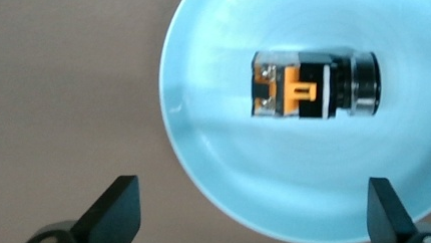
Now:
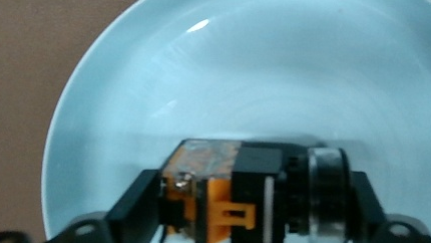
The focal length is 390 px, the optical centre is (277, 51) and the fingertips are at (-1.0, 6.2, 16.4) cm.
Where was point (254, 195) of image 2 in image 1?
[315, 78]
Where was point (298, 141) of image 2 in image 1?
[337, 51]
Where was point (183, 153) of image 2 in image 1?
[261, 56]
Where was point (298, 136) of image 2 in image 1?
[337, 47]
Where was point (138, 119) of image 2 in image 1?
[222, 35]
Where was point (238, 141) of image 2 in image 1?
[294, 51]
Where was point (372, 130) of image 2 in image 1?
[389, 47]
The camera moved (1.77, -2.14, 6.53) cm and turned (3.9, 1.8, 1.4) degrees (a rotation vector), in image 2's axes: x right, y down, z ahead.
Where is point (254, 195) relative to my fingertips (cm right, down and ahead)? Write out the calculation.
Match in image 1: (315, 78)
Lens distortion: small
Without the rotation = (315, 78) rotated by (-3.9, -1.8, -1.4) degrees = (304, 104)
Shift in y = 104 - 195 = -91 px
Pixels from centre = 104 - 51 = 53 px
Depth = (focal length * move down - pixels from centre * move ahead) / shift = (390 * (-2.14) - 53 * 6.53) / (-91) = (-834.6 - 346.09) / (-91) = -1180.69 / (-91) = 13.0 cm
Right of the camera = (x - centre x) * depth / focal length = (254 - 277) * 13.0 / 390 = -0.8 cm
Down from the camera = (y - centre y) * depth / focal length = (195 - 51) * 13.0 / 390 = 4.8 cm
From the fingertips = (right, down, depth) - fingertips = (-0.8, 4.8, 13.0) - (-1.0, 6.2, 16.4) = (0.2, -1.4, -3.4) cm
Is that point where the fingertips would close? maybe
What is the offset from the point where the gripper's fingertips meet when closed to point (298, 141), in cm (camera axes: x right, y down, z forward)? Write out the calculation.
Match in image 1: (337, 51)
Lens distortion: small
Without the rotation = (337, 51) rotated by (-3.9, -1.8, -1.4) degrees = (325, 76)
Shift in y = 76 - 141 = -65 px
Pixels from centre = 76 - 51 = 25 px
Depth = (focal length * move down - pixels from centre * move ahead) / shift = (390 * (-2.14) - 25 * 6.53) / (-65) = (-834.6 - 163.25) / (-65) = -997.85 / (-65) = 15.4 cm
Right of the camera = (x - centre x) * depth / focal length = (298 - 277) * 15.4 / 390 = 0.8 cm
Down from the camera = (y - centre y) * depth / focal length = (141 - 51) * 15.4 / 390 = 3.6 cm
From the fingertips = (right, down, depth) - fingertips = (0.8, 3.6, 15.4) - (-1.0, 6.2, 16.4) = (1.8, -2.6, -1.0) cm
Is that point where the fingertips would close? no
